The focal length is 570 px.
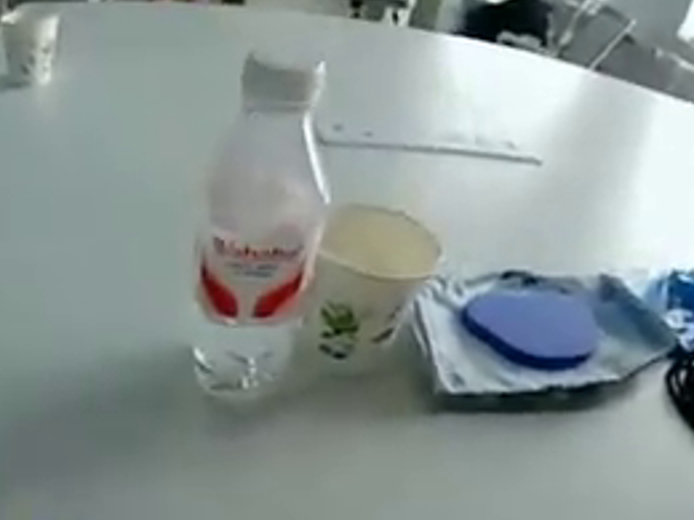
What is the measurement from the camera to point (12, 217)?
0.37 m

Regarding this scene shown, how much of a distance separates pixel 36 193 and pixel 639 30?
308.5cm

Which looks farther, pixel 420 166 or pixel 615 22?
pixel 615 22

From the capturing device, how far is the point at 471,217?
51.3cm

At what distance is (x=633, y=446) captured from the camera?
322 millimetres

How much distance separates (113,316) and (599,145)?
2.444 feet

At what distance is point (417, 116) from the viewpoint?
693 millimetres

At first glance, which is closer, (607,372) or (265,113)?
(265,113)

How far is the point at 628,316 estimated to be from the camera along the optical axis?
403 millimetres

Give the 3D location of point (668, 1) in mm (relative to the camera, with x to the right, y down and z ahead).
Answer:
(1661, -1389, 2394)

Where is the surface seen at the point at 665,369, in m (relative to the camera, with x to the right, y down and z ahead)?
(0.254, 0.084, 0.394)

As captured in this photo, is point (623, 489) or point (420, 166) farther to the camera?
point (420, 166)

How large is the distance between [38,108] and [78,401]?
1.300 feet

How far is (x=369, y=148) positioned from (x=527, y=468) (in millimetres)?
379

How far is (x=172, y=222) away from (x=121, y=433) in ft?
0.62

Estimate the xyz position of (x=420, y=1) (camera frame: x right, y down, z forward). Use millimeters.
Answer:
(445, -1616, 3244)

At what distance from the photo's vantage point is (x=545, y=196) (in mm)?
593

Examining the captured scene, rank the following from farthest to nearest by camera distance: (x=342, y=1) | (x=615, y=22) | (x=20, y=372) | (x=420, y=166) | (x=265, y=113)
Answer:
(x=342, y=1)
(x=615, y=22)
(x=420, y=166)
(x=20, y=372)
(x=265, y=113)

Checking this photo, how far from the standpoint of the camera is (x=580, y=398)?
0.35 meters

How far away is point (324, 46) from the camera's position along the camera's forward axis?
0.87 meters

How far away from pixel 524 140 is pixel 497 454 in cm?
52.6

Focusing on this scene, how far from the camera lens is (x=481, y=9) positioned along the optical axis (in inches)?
101.98

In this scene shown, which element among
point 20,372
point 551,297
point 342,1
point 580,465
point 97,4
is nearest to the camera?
point 20,372
